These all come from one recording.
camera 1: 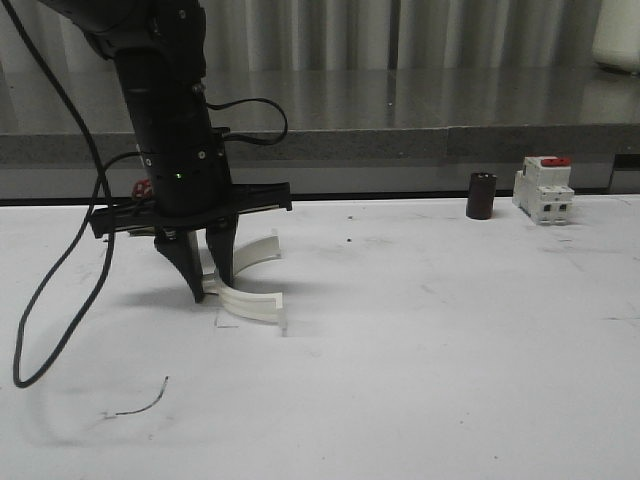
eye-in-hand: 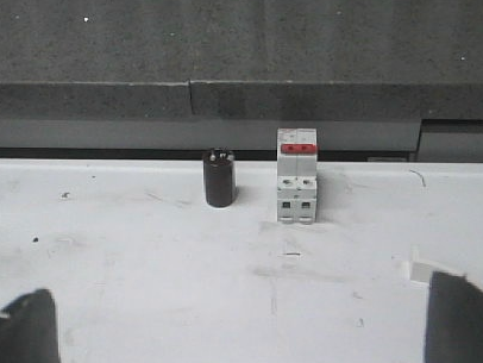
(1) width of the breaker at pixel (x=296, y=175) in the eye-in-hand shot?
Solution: 3.6 centimetres.
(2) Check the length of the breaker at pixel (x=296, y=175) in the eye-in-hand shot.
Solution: 8.6 centimetres.
